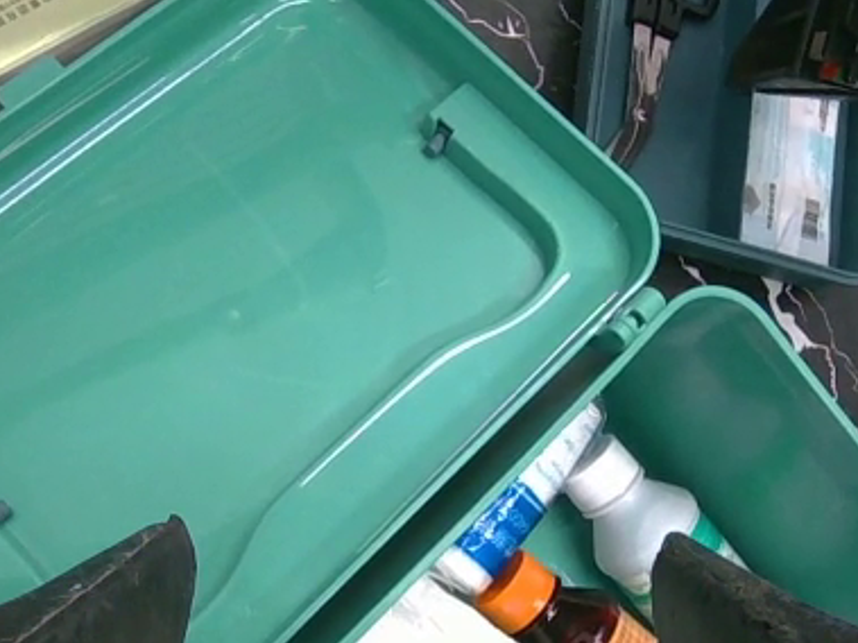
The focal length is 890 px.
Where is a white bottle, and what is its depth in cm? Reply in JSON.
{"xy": [637, 510], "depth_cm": 33.6}
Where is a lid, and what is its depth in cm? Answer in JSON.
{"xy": [254, 261], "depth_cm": 26.0}
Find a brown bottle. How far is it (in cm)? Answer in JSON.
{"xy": [576, 632], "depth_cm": 32.0}
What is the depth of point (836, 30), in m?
0.31
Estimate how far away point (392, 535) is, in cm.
23.8
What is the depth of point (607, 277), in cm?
26.4
